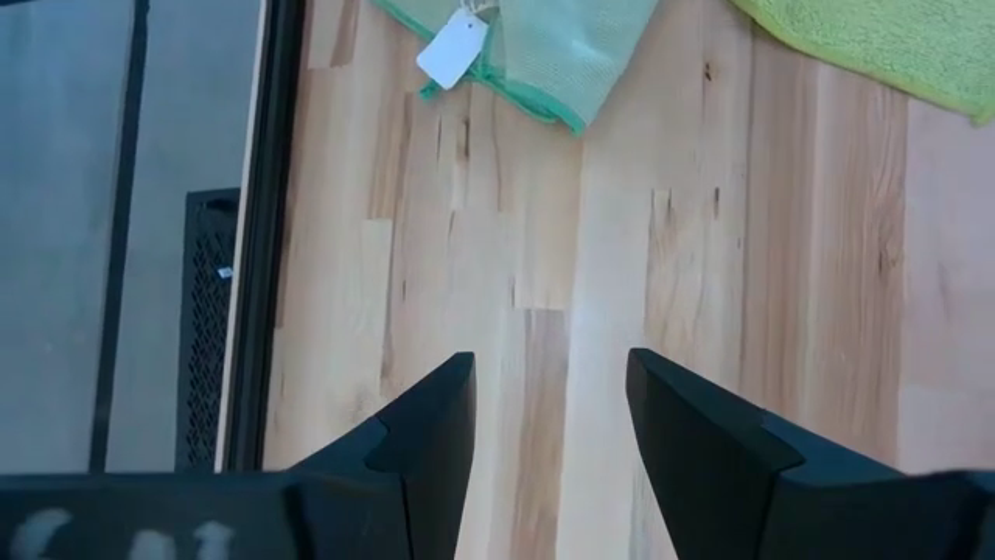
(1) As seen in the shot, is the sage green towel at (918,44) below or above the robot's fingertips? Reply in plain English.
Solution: In the shot, the sage green towel at (918,44) is above the robot's fingertips.
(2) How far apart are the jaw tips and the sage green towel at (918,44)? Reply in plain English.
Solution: From the end effector fingertips to the sage green towel at (918,44) it is 30.6 centimetres.
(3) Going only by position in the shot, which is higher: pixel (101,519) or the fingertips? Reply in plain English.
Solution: The fingertips are higher in the shot.
